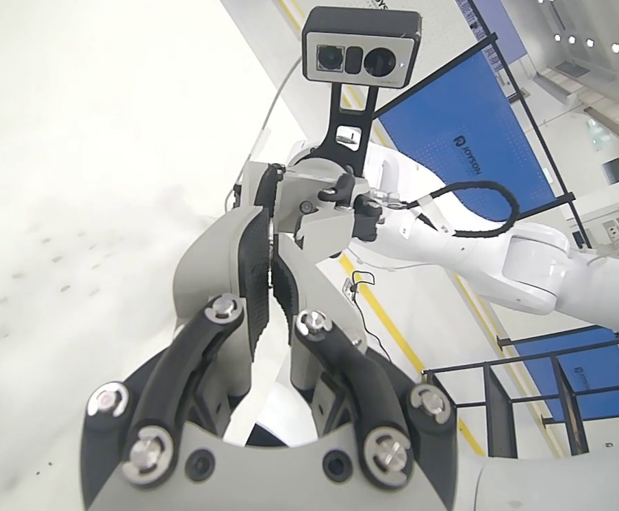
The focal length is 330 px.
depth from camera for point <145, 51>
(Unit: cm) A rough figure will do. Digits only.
38
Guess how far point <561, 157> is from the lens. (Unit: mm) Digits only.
5413
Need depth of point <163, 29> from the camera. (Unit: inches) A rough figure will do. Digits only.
16
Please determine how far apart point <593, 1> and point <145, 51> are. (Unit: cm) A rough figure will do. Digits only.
735
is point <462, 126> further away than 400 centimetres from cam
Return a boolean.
False
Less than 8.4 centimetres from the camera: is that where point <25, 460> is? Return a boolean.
False
